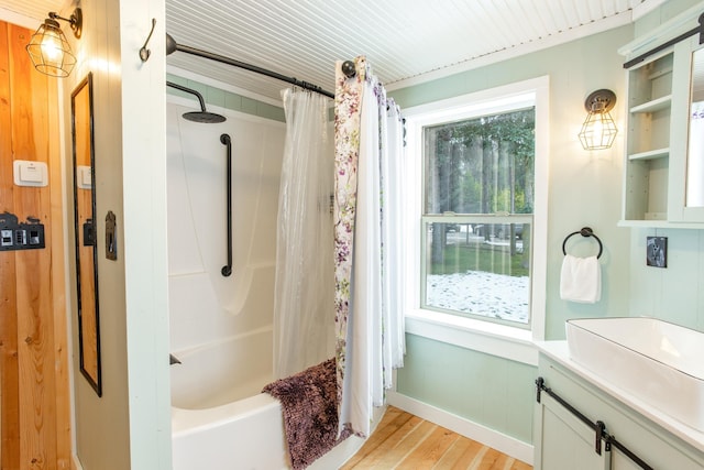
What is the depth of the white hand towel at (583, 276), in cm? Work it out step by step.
Edge pixels: (580, 257), (580, 302)
Real size ≈ 22.9 cm
Size in the image = 302 - 257 = 45 px
Focal length ≈ 320 px
Distance = focal length · real size / size in the image = 320 · 22.9 / 45 = 162.8 cm
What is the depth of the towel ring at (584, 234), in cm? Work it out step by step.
Edge pixels: (561, 245), (603, 245)
Real size ≈ 21.2 cm
Size in the image = 603 - 561 = 42 px
Distance = focal length · real size / size in the image = 320 · 21.2 / 42 = 161.5 cm
